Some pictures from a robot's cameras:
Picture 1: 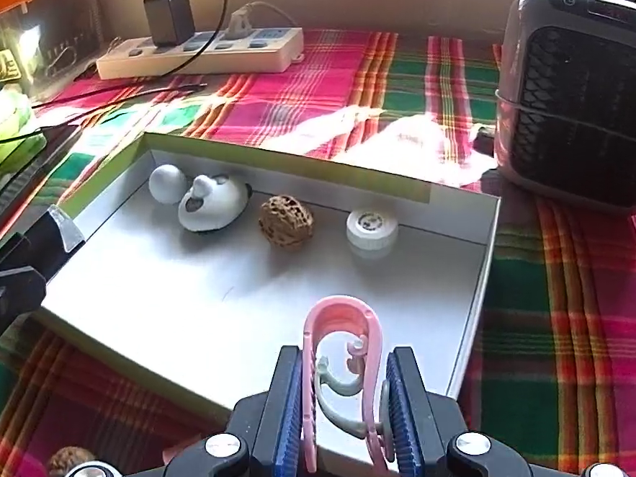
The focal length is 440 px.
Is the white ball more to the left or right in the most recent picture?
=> Left
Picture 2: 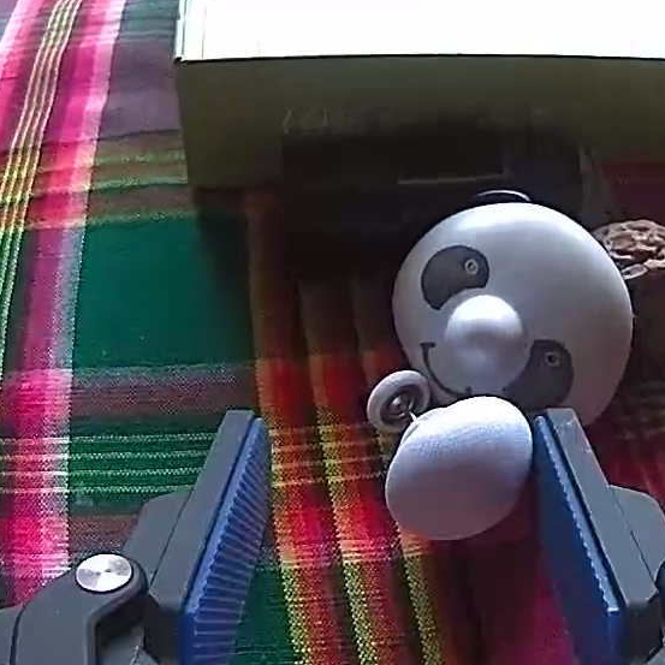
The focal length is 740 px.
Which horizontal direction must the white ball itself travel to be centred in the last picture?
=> Left
